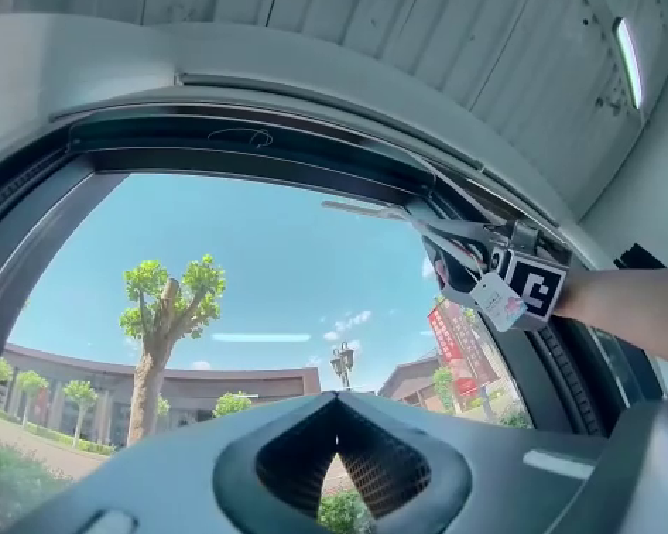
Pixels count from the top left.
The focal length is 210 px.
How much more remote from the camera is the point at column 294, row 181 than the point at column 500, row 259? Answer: Just about 236 mm.
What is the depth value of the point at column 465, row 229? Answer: Maybe 246 mm.
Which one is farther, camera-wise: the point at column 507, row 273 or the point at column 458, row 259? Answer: The point at column 458, row 259, by depth.
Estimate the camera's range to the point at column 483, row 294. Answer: That's 191 mm.
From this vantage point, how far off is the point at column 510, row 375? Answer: 238 mm, roughly.
